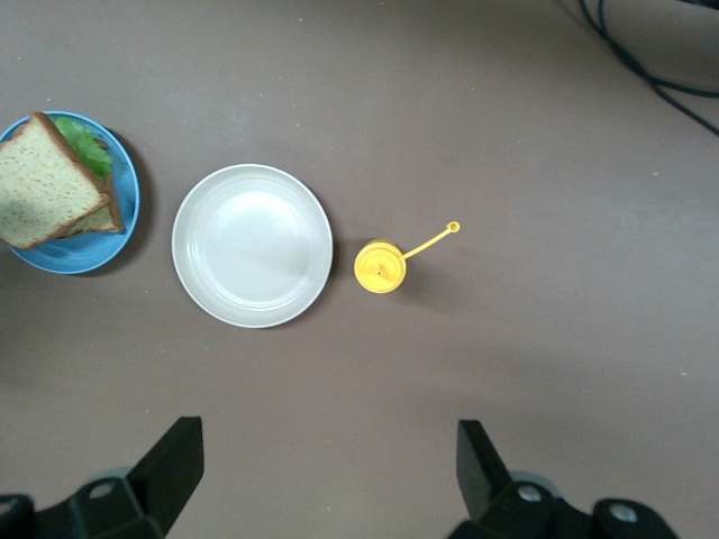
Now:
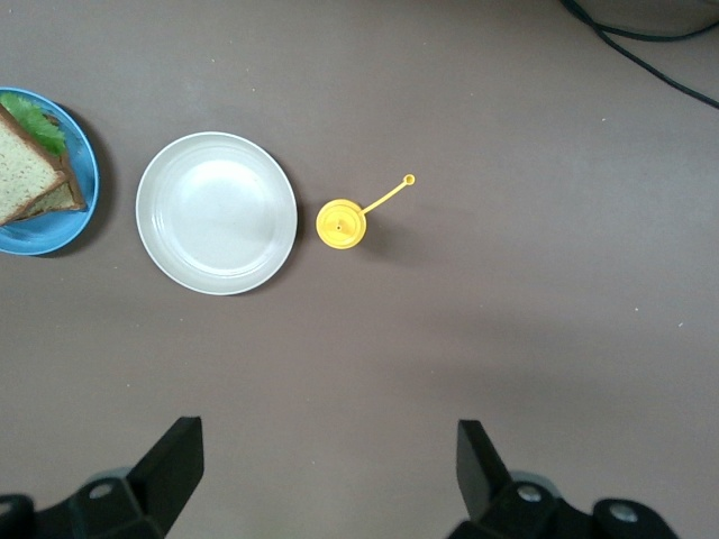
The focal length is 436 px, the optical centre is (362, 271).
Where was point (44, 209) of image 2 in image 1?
[84, 229]
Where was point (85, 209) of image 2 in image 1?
[123, 232]
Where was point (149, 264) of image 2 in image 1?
[180, 290]
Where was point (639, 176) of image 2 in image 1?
[691, 234]
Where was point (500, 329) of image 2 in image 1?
[535, 384]
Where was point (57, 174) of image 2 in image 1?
[101, 197]
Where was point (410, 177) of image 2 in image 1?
[455, 225]
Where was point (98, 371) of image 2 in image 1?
[118, 394]
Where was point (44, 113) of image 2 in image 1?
[94, 138]
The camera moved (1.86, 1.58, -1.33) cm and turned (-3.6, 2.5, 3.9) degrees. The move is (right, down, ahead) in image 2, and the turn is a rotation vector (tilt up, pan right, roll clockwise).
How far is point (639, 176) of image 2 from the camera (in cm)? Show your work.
Match in image 1: (691, 234)
Lens distortion: small
Corrected for the turn = (691, 234) rotated by (3.6, -2.5, -3.9) degrees = (661, 187)
Disparity in x = 661 - 639 = 22 px
Pixels from centre = 661 - 362 = 299 px
Depth = (focal length * move right - pixels from centre * move ahead) / disparity = (436 * 1.86 - 299 * (-1.33)) / 22 = (810.96 - (-397.67)) / 22 = 1208.63 / 22 = 54.9 cm
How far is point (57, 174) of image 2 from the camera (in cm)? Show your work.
Match in image 1: (101, 197)
Lens distortion: small
Corrected for the turn = (101, 197) rotated by (3.6, -2.5, -3.9) degrees = (66, 185)
Disparity in y = 185 - 174 = 11 px
Pixels from centre = 185 - 271 = -86 px
Depth = (focal length * move down - pixels from centre * move ahead) / disparity = (436 * 1.58 - (-86) * (-1.33)) / 11 = (688.88 - 114.38) / 11 = 574.5 / 11 = 52.2 cm
